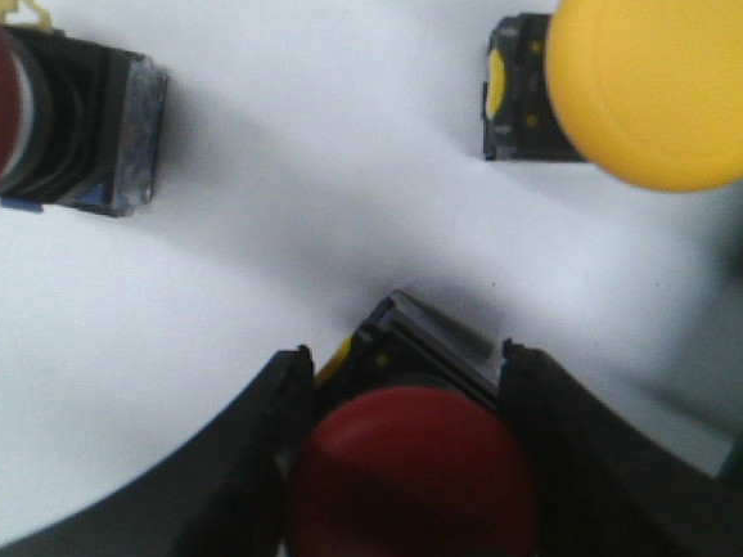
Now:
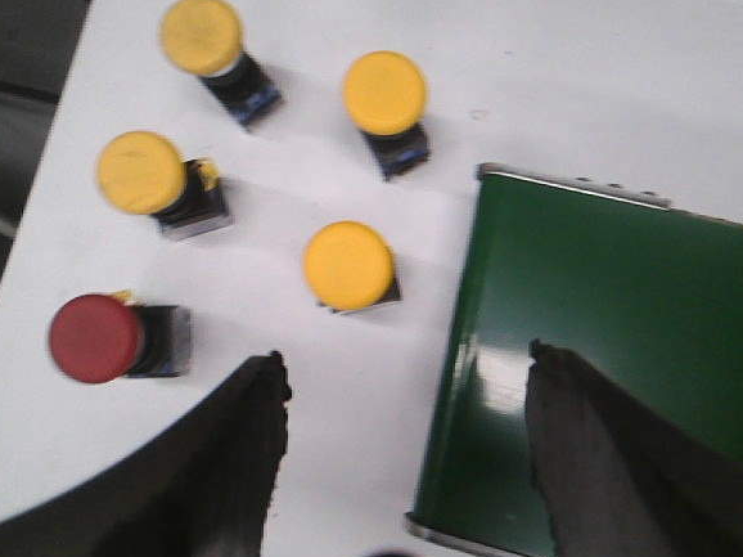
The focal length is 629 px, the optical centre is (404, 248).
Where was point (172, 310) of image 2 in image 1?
[130, 65]
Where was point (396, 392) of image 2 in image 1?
[551, 335]
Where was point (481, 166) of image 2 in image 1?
out of view
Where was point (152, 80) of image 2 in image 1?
out of view
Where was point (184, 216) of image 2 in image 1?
out of view
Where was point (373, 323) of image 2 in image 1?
[539, 193]
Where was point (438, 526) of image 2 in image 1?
out of view
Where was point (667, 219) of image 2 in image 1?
out of view
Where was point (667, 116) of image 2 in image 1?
out of view
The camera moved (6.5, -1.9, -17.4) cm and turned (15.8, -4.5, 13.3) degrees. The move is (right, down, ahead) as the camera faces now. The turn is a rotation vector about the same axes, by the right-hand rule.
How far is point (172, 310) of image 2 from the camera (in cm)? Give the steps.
Match in image 1: (130, 65)
Lens distortion: small
Without the rotation = (130, 65) rotated by (-15.8, 4.5, -13.3) degrees = (180, 302)
Parallax in x = 180 - 172 = 8 px, too small to triangulate
Depth: about 31.1 cm
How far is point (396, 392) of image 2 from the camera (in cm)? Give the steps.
Match in image 1: (551, 335)
Lens distortion: small
Without the rotation = (551, 335) rotated by (-15.8, 4.5, -13.3) degrees = (656, 479)
Parallax in x = 656 - 396 = 260 px
Pixels from centre = 656 - 404 = 252 px
Depth = (focal length * move right - pixels from centre * move ahead) / parallax = (629 * 6.5 - 252 * (-17.4)) / 260 = (4088.5 - (-4384.8)) / 260 = 8473.3 / 260 = 32.6 cm
